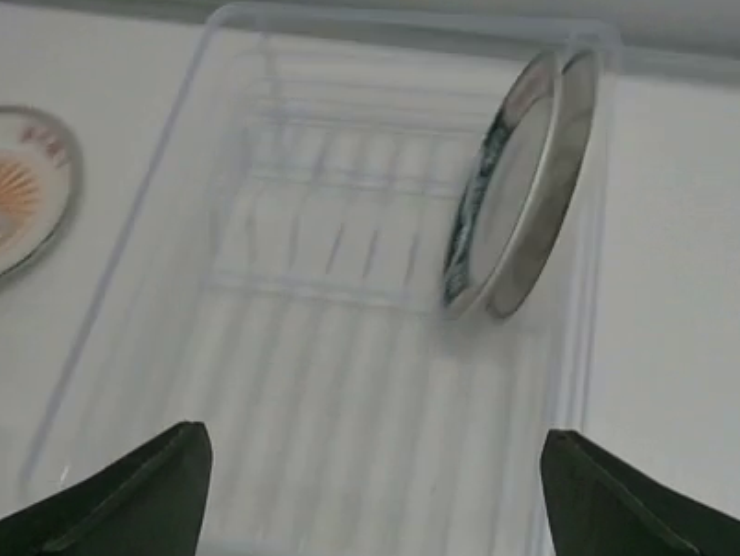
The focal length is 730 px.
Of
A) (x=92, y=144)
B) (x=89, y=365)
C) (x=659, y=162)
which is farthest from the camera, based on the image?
(x=92, y=144)

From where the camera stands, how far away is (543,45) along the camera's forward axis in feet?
2.236

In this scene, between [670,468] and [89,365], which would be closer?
[670,468]

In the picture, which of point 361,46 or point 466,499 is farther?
point 361,46

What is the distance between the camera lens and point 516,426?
0.492m

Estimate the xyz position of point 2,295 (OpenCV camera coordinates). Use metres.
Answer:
(-0.300, 0.015, 0.595)

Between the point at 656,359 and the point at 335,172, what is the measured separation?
29.9cm

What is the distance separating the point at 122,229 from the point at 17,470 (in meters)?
0.212

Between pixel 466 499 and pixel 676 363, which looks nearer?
pixel 466 499

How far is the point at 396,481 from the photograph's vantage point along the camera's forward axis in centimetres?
48.0

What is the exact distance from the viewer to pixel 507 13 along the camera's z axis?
2.348 ft

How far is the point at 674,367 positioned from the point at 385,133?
30.9 cm

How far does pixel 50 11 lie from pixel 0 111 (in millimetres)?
145

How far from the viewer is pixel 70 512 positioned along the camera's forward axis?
95 mm

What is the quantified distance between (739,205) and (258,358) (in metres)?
0.392

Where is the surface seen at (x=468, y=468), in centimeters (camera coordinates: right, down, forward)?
(6.7, 12.9, 48.0)

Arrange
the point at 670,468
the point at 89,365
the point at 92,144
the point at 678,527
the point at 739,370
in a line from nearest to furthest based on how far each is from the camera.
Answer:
1. the point at 678,527
2. the point at 670,468
3. the point at 739,370
4. the point at 89,365
5. the point at 92,144

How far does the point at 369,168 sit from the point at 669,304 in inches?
10.43

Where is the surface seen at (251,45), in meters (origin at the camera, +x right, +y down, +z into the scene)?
(-0.114, -0.222, 0.717)

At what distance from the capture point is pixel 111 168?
0.653 m

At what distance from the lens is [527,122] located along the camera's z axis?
0.480 metres

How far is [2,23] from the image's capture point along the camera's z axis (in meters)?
0.769

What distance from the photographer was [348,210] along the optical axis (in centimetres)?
60.3
